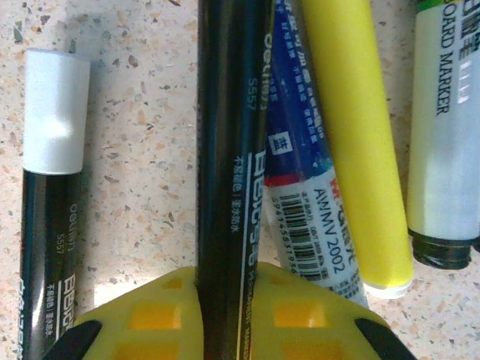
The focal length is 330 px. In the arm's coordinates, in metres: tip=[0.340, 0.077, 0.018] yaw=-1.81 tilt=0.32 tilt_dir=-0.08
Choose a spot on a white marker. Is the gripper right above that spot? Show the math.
White marker: pixel (449, 109)
Where the gripper would land: (226, 284)
Gap right in the image: about 0.053 m
Gap up in the image: about 0.048 m
Image right, in the arm's axes = (cos(yaw), sin(yaw)) = (cos(-1.81), sin(-1.81)) = (-0.237, -0.972)
Image up, in the arm's axes = (-sin(yaw), cos(yaw)) = (0.972, -0.237)
Move = gap right * image right + gap up * image up = 0.053 * (-0.237, -0.972) + 0.048 * (0.972, -0.237) = (0.034, -0.063) m
Goal = tip + move = (0.340, 0.077) + (0.034, -0.063) = (0.374, 0.014) m
Distance to move = sqrt(0.034^2 + (-0.063)^2) = 0.072 m
Lined up (within 0.02 m)? 0.072 >= 0.02, so no
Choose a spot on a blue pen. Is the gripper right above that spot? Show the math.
Blue pen: pixel (295, 151)
Where the gripper would land: (226, 284)
Gap right in the image: about 0.017 m
Gap up in the image: about 0.039 m
Image right, in the arm's axes = (cos(yaw), sin(yaw)) = (cos(-1.81), sin(-1.81)) = (-0.237, -0.972)
Image up, in the arm's axes = (-sin(yaw), cos(yaw)) = (0.972, -0.237)
Move = gap right * image right + gap up * image up = 0.017 * (-0.237, -0.972) + 0.039 * (0.972, -0.237) = (0.034, -0.026) m
Goal = tip + move = (0.340, 0.077) + (0.034, -0.026) = (0.374, 0.051) m
Distance to move = sqrt(0.034^2 + (-0.026)^2) = 0.043 m
Lined up (within 0.02 m)? 0.043 >= 0.02, so no
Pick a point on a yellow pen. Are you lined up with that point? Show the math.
Yellow pen: pixel (342, 85)
Where the gripper would land: (226, 284)
Gap right in the image: about 0.028 m
Gap up in the image: about 0.054 m
Image right, in the arm's axes = (cos(yaw), sin(yaw)) = (cos(-1.81), sin(-1.81)) = (-0.237, -0.972)
Image up, in the arm's axes = (-sin(yaw), cos(yaw)) = (0.972, -0.237)
Move = gap right * image right + gap up * image up = 0.028 * (-0.237, -0.972) + 0.054 * (0.972, -0.237) = (0.046, -0.040) m
Goal = tip + move = (0.340, 0.077) + (0.046, -0.040) = (0.386, 0.037) m
Distance to move = sqrt(0.046^2 + (-0.040)^2) = 0.061 m
Lined up (within 0.02 m)? 0.061 >= 0.02, so no
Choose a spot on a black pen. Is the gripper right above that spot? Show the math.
Black pen: pixel (233, 143)
Where the gripper would land: (226, 284)
Gap right in the image: about 0.003 m
Gap up in the image: about 0.042 m
Image right, in the arm's axes = (cos(yaw), sin(yaw)) = (cos(-1.81), sin(-1.81)) = (-0.237, -0.972)
Image up, in the arm's axes = (-sin(yaw), cos(yaw)) = (0.972, -0.237)
Move = gap right * image right + gap up * image up = 0.003 * (-0.237, -0.972) + 0.042 * (0.972, -0.237) = (0.040, -0.013) m
Goal = tip + move = (0.340, 0.077) + (0.040, -0.013) = (0.380, 0.064) m
Distance to move = sqrt(0.040^2 + (-0.013)^2) = 0.042 m
Lined up (within 0.02 m)? 0.042 >= 0.02, so no
